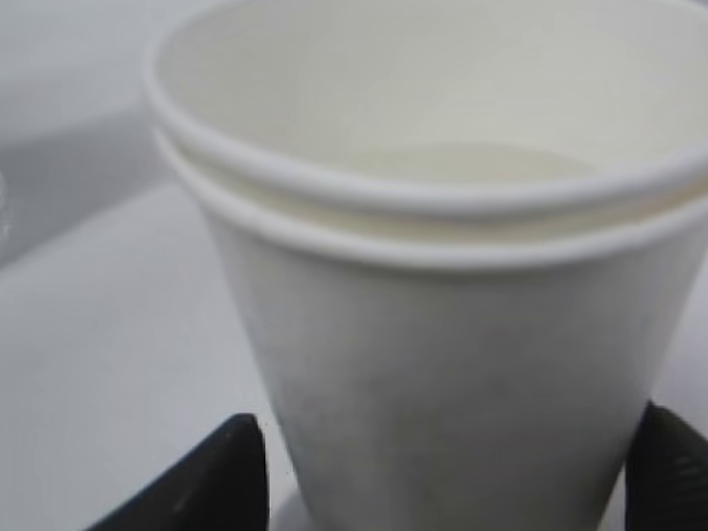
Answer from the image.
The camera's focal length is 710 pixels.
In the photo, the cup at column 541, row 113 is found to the right of the gripper.
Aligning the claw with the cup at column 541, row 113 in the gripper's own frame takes 1.8 cm to the right and 5.3 cm up.
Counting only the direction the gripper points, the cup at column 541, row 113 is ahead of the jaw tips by 2.8 cm.
